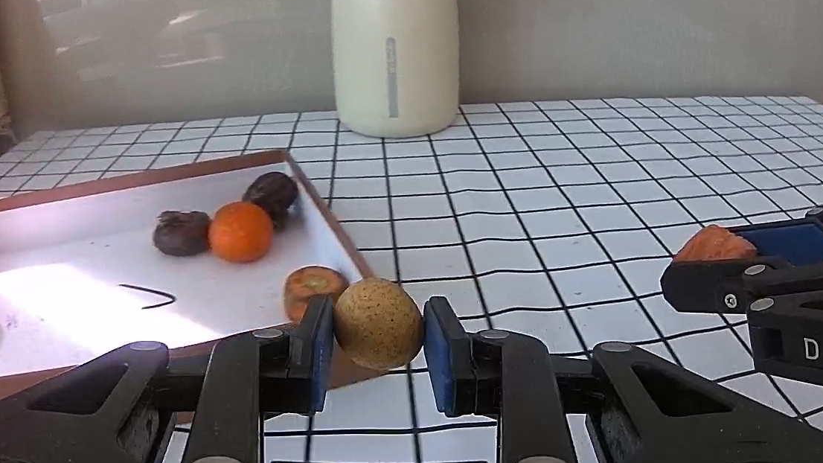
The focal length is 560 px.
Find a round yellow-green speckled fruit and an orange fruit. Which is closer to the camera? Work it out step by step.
Round yellow-green speckled fruit: at (378, 318), depth ≈ 13.9 cm
Orange fruit: at (241, 228), depth ≈ 34.7 cm
Comparison: 13.9 < 34.7
Closer to the camera: round yellow-green speckled fruit
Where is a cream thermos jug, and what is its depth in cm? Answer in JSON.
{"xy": [394, 10], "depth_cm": 51.3}
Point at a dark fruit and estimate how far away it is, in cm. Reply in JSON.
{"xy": [179, 234], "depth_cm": 35.7}
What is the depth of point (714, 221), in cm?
37.8
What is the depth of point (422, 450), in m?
0.218
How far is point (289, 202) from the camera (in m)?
0.389
